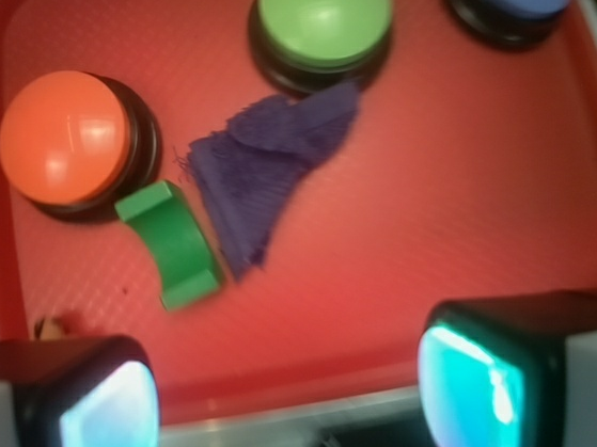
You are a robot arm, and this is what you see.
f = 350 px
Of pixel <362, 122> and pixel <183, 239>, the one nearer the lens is pixel <183, 239>.
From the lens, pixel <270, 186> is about 0.189 metres away.
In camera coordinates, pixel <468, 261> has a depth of 0.209 metres.
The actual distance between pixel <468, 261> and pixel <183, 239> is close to 0.165 metres.
